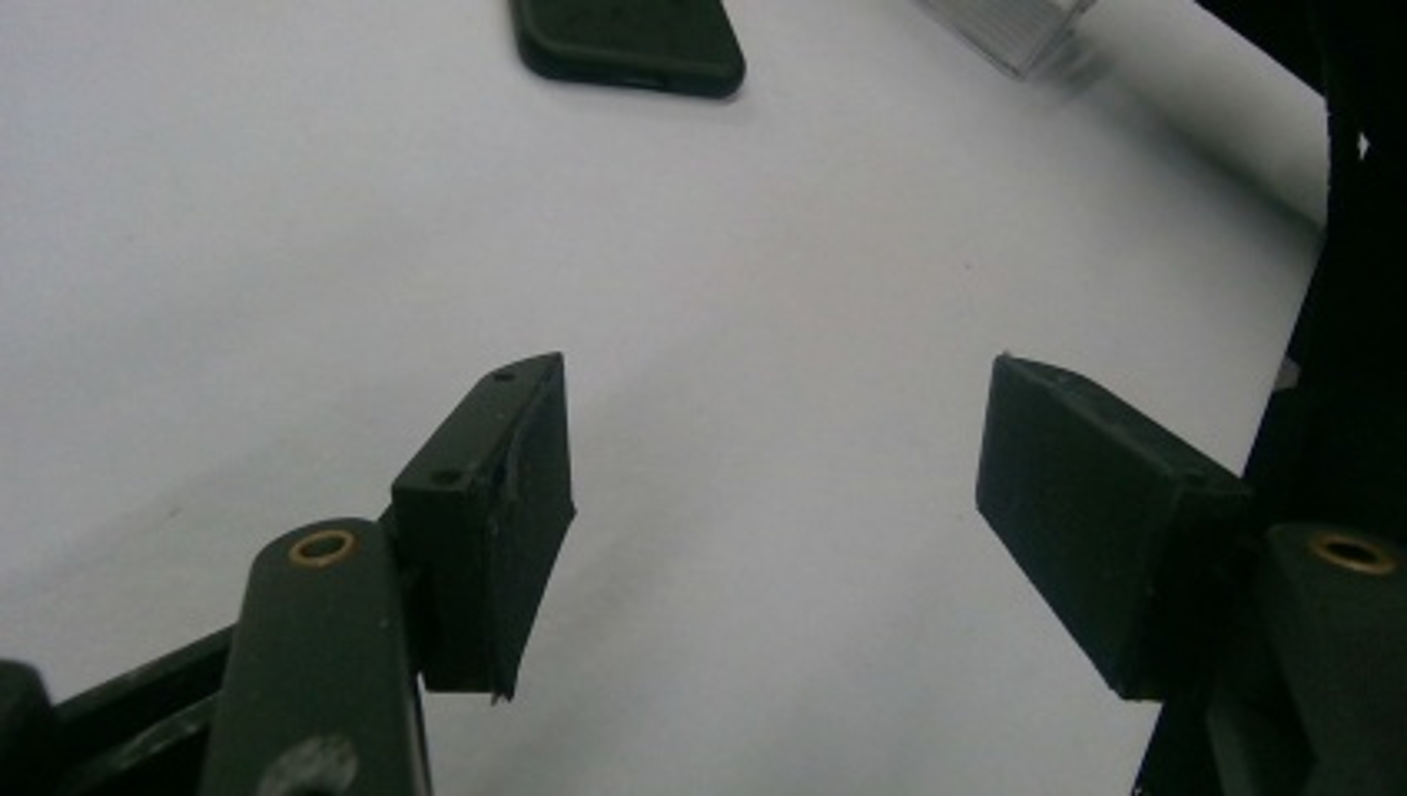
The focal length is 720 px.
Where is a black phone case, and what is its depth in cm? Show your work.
Pixel: (658, 44)
Edges: (519, 48), (738, 48)
Apparent span = 738 - 519 = 219 px
Actual span: about 7.5 cm
Distance from the camera = focal length * actual span / apparent span = 720 * 7.5 / 219 = 24.7 cm
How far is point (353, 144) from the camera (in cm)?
18.8
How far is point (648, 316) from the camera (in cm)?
19.1
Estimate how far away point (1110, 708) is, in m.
0.177
